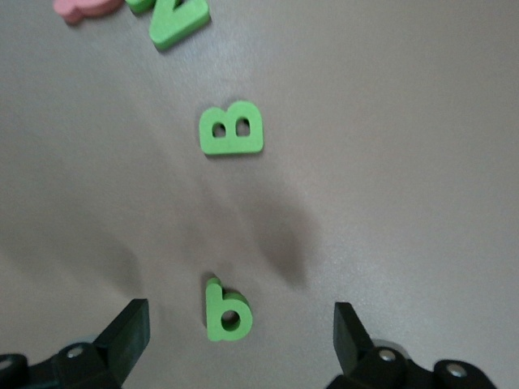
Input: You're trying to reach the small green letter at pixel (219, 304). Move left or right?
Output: left
